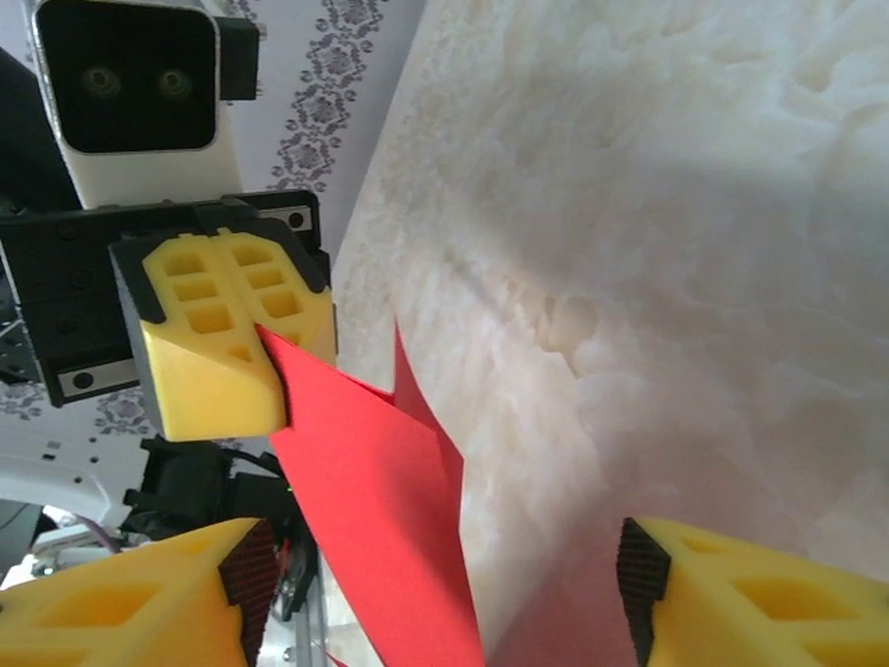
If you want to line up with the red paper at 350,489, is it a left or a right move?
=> left
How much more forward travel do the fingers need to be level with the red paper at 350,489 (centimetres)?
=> 3.2
